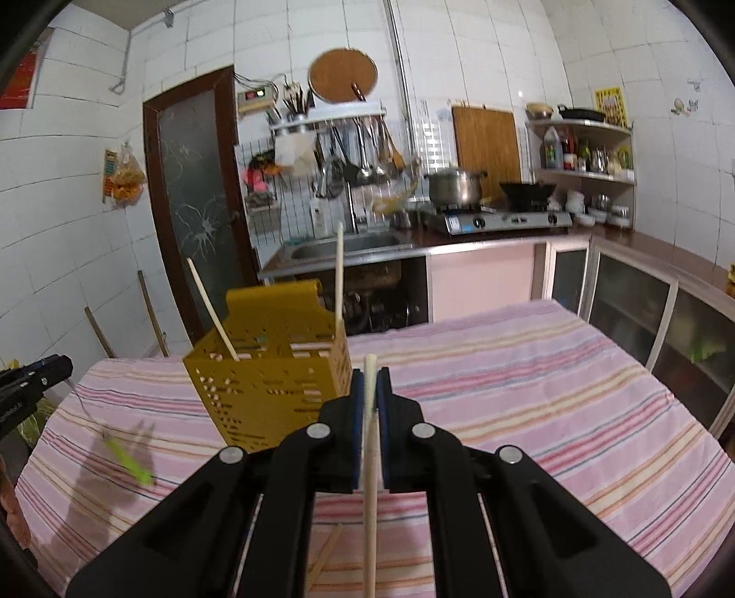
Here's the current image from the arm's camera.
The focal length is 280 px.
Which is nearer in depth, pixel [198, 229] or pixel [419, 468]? pixel [419, 468]
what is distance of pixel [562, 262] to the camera 110.8 cm
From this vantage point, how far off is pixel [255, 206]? 122.7 cm
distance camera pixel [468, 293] 115.1 cm
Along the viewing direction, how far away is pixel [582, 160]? 118.0 cm
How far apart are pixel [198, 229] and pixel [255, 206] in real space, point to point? 50.5 cm
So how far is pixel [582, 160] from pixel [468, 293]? 119.2 cm
